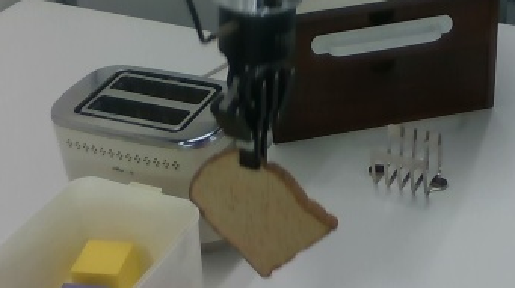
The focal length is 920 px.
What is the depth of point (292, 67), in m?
0.956
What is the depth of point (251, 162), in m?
0.941
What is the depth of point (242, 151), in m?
0.940
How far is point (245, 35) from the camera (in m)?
0.858
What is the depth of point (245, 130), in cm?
90.0
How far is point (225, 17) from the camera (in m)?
0.862
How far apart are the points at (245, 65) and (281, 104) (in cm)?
9.9
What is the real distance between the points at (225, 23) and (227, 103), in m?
0.075
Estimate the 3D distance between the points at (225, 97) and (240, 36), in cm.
6.0
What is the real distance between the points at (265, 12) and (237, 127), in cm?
11.6
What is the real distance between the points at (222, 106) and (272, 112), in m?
0.085
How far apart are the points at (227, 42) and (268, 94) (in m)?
0.081
